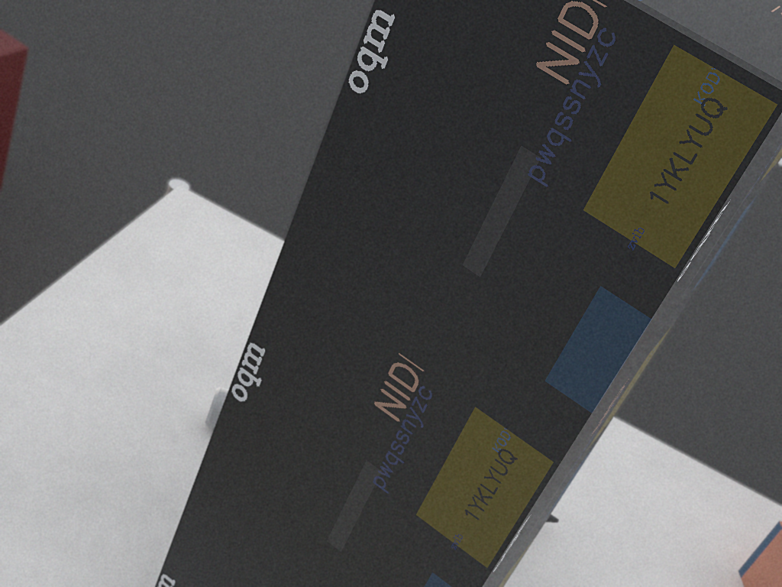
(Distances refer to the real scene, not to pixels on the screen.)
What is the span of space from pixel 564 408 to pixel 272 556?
0.087 m

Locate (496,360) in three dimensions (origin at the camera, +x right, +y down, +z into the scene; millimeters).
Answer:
(19, 12, 207)

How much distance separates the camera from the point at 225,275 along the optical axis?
44.1 cm

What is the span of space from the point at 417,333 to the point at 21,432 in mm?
179

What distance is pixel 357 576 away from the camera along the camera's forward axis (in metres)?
0.245

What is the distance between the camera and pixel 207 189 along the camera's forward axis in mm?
3107

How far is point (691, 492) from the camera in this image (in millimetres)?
439

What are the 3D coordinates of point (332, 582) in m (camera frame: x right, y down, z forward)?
(-0.013, 0.063, 0.250)

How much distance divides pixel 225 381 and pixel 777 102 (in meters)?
0.261

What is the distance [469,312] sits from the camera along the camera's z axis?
20.6 centimetres

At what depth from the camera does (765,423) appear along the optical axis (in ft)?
10.468

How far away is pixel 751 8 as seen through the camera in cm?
19.1

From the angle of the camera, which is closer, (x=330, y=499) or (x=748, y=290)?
(x=330, y=499)

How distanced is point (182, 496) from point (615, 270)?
0.199 meters

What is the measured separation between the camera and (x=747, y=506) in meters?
0.445

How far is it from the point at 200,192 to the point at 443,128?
2.948 meters

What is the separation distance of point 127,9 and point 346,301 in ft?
12.367

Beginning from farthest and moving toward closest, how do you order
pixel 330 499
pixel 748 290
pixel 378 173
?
pixel 748 290 → pixel 330 499 → pixel 378 173

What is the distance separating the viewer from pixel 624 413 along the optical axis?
2.984m

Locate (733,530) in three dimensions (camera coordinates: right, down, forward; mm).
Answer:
(128, 89, 430)

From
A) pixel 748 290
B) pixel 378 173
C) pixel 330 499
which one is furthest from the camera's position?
pixel 748 290
